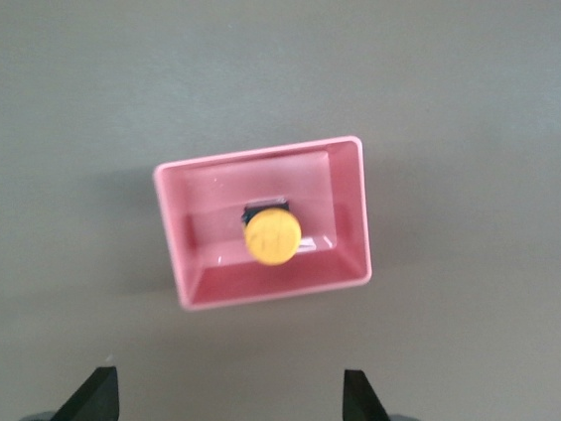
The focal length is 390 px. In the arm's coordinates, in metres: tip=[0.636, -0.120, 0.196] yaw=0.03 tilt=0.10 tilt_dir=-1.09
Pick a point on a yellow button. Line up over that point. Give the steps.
Yellow button: at (270, 237)
Going straight down, the gripper lands at: (236, 262)
Offset right in the picture: about 0.025 m
Offset up in the picture: about 0.038 m
Picture right, in the arm's axes = (cos(yaw), sin(yaw)) = (cos(0.03), sin(0.03)) = (1.000, 0.030)
Picture up, in the arm's axes = (-sin(yaw), cos(yaw)) = (-0.030, 1.000)
Move = offset right * picture right + offset up * picture up = 0.025 * (1.000, 0.030) + 0.038 * (-0.030, 1.000) = (0.024, 0.039) m
Goal = tip + move = (0.636, -0.120) + (0.024, 0.039) = (0.660, -0.081) m
Distance to move = sqrt(0.024^2 + 0.039^2) = 0.046 m
Lined up already (within 0.02 m)? 0.046 >= 0.02, so no
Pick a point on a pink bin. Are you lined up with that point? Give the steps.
Pink bin: at (188, 268)
Going straight down, the gripper lands at: (236, 262)
Offset right in the picture: about -0.038 m
Offset up in the picture: about 0.007 m
Picture right, in the arm's axes = (cos(yaw), sin(yaw)) = (cos(0.03), sin(0.03)) = (1.000, 0.030)
Picture up, in the arm's axes = (-sin(yaw), cos(yaw)) = (-0.030, 1.000)
Move = offset right * picture right + offset up * picture up = -0.038 * (1.000, 0.030) + 0.007 * (-0.030, 1.000) = (-0.038, 0.006) m
Goal = tip + move = (0.636, -0.120) + (-0.038, 0.006) = (0.598, -0.114) m
Distance to move = sqrt((-0.038)^2 + 0.006^2) = 0.038 m
Lined up (within 0.02 m)? 0.038 >= 0.02, so no
